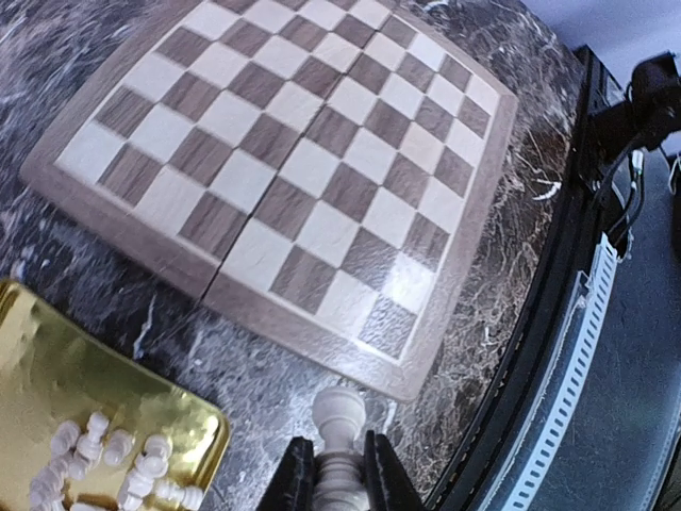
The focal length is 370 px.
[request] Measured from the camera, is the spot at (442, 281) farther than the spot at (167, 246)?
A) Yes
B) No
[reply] A
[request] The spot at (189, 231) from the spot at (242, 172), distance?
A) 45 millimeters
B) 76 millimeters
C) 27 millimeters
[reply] A
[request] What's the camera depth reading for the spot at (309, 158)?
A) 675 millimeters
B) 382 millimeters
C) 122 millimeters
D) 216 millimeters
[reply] D
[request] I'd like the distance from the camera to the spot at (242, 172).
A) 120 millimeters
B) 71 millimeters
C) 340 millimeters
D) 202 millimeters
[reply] D
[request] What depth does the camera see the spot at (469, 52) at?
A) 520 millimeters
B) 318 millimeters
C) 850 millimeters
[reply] B
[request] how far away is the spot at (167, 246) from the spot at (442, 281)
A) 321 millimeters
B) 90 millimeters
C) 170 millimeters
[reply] C
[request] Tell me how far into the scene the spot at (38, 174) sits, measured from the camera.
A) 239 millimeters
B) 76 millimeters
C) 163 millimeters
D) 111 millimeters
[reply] C
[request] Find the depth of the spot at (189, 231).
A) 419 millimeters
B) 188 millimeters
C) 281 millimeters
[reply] B
